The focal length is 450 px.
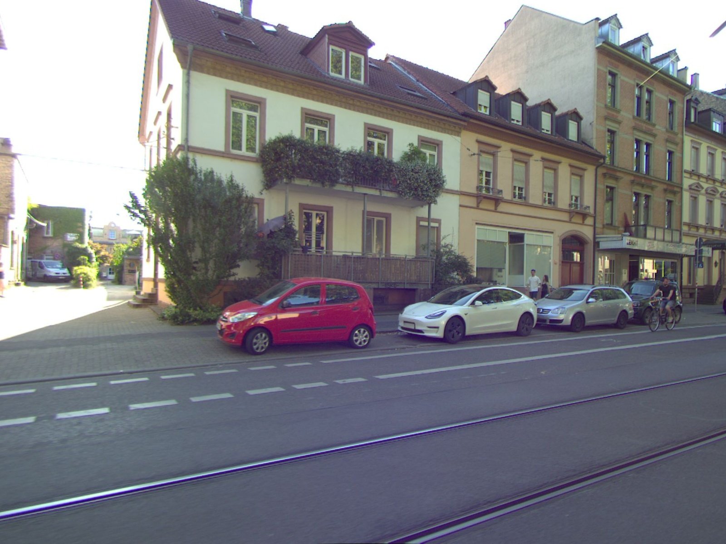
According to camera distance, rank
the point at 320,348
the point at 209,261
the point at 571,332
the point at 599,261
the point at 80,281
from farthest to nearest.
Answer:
the point at 80,281 → the point at 599,261 → the point at 209,261 → the point at 571,332 → the point at 320,348

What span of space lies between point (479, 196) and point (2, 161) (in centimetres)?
3144

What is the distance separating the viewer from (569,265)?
25067mm

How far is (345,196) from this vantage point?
56.5 ft

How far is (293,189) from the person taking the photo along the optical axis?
16.1 m

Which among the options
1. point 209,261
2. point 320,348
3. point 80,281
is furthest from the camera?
point 80,281

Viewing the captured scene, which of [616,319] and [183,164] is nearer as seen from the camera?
[183,164]

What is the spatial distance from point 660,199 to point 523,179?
45.8 feet

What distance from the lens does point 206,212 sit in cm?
1263

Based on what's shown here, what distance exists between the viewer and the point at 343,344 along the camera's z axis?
33.8 feet

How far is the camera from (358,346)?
33.4 ft

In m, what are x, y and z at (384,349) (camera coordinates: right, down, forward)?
(0.46, 1.63, 9.76)

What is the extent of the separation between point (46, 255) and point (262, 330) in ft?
159

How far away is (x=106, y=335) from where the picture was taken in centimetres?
994

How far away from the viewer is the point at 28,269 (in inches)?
1659

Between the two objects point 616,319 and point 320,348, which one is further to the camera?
point 616,319

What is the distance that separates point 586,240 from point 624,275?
443 cm

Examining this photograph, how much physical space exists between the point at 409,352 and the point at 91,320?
922cm

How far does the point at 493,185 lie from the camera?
2132cm

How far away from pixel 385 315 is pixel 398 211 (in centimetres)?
515

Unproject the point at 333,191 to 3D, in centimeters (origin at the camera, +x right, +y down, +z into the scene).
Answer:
(-109, -289, 1681)

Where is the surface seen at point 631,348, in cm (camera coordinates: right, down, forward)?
(605, 166, 990)
